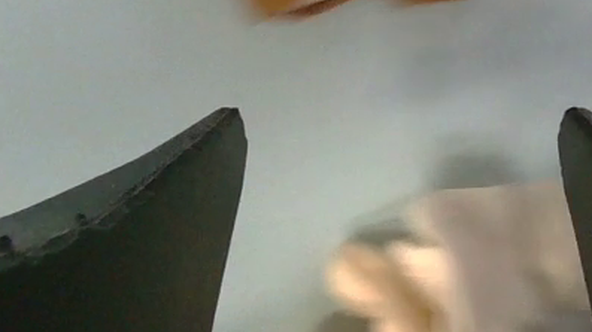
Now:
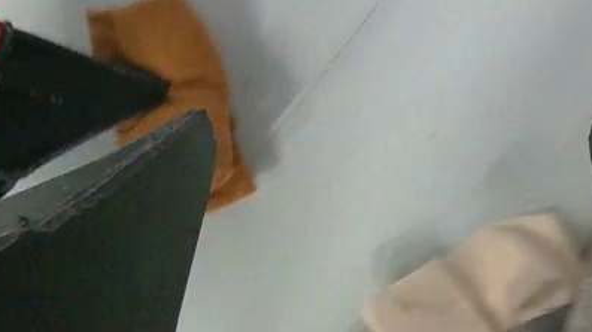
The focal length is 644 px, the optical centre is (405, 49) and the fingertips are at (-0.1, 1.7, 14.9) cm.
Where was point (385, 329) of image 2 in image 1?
[447, 240]
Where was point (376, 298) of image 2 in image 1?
[436, 199]
